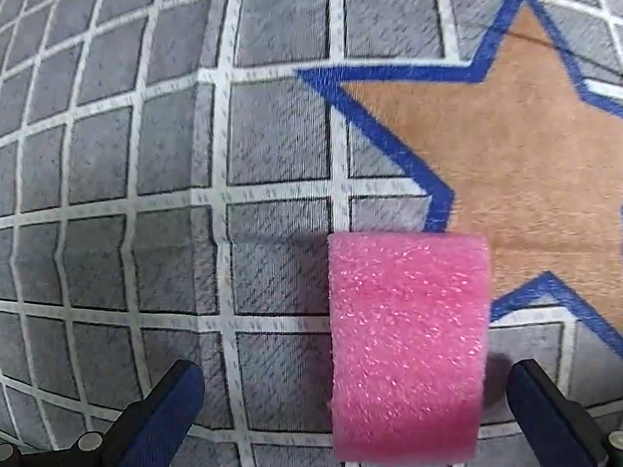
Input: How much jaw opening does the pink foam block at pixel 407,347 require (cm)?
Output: About 4.9 centimeters across.
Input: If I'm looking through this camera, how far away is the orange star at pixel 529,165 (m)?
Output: Looks like 0.123 meters.
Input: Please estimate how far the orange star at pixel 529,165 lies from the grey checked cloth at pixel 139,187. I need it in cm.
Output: Straight line: 15.6 centimeters.
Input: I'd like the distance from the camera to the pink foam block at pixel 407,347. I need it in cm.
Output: Looks like 10.7 centimeters.
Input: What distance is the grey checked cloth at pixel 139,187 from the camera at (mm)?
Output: It's 128 millimeters away.
